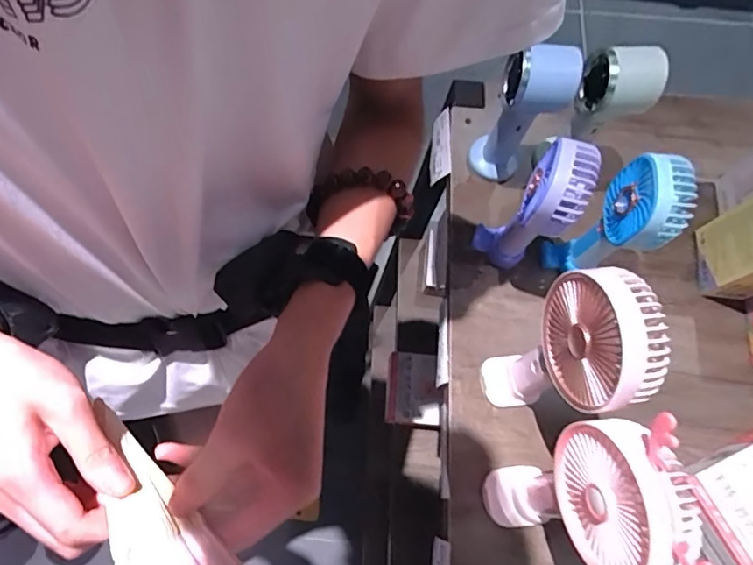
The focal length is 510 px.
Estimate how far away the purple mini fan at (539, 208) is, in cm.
50.4
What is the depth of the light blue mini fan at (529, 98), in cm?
53.3
